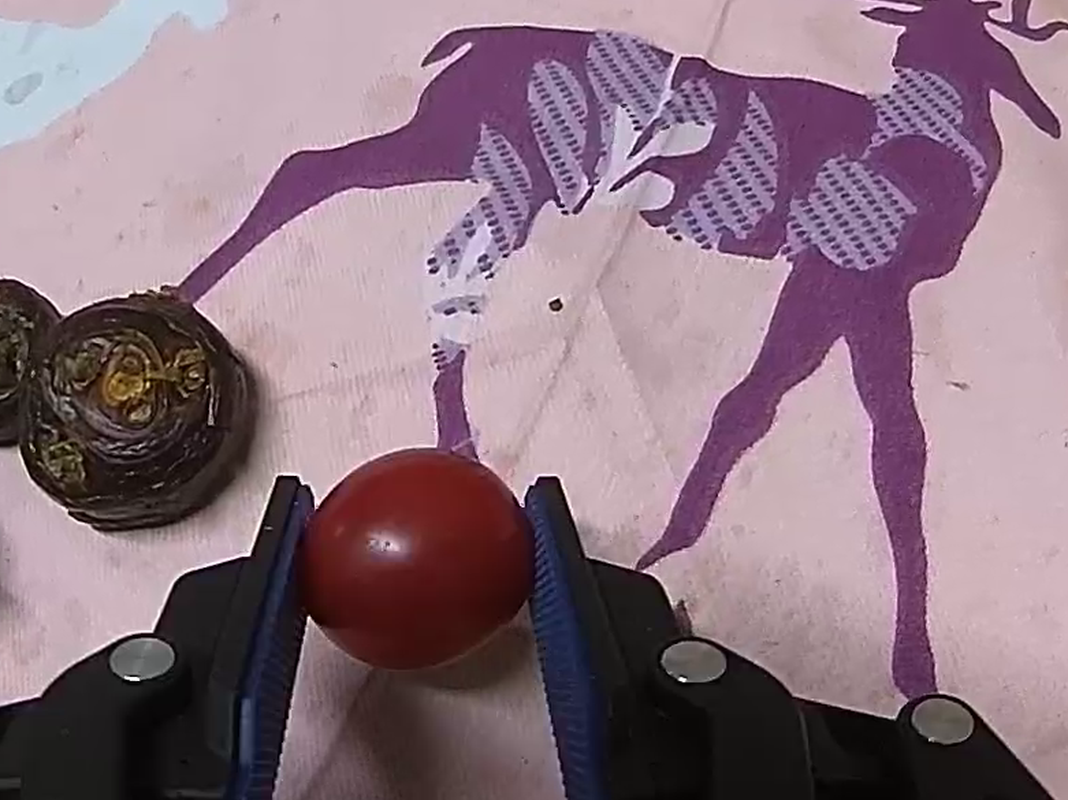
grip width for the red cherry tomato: 31 mm
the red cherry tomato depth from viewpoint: 103 mm
